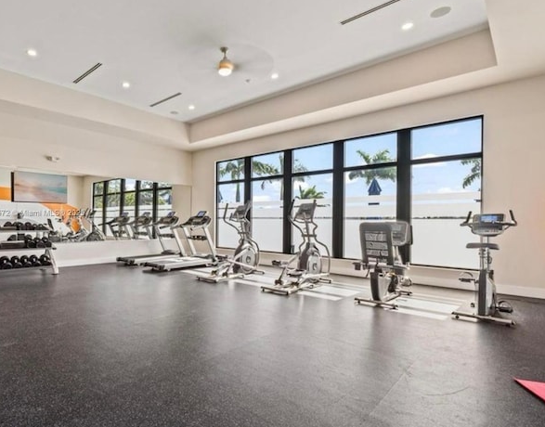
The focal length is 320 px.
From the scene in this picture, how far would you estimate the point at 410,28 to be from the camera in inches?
187

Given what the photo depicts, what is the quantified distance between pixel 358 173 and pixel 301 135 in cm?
181

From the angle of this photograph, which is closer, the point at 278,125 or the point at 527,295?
the point at 527,295

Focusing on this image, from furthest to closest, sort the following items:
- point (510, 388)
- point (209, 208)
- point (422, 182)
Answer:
point (209, 208), point (422, 182), point (510, 388)

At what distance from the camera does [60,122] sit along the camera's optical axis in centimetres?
718

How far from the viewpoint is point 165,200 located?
10.2m

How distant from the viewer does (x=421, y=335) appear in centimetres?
333

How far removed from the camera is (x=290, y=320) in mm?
3743

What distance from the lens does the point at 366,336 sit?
3.26 meters

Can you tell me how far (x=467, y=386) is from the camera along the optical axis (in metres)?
2.30

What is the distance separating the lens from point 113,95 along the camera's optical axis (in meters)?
7.11

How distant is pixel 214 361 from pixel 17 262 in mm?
5942

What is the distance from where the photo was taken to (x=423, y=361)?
8.84 feet

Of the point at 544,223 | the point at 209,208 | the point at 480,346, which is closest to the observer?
the point at 480,346

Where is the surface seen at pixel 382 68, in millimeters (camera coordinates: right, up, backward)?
(1976, 2606, -5771)

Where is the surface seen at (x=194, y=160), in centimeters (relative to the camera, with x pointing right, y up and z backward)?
(-258, 176, -1047)

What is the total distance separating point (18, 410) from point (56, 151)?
701cm

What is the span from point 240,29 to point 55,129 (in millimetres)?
5315

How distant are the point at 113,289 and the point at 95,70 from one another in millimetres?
4080

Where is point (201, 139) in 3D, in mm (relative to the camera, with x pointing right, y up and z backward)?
(-2002, 2087, -8972)

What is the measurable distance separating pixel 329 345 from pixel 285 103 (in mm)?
5598

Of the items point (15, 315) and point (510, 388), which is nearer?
point (510, 388)

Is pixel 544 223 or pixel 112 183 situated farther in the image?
pixel 112 183
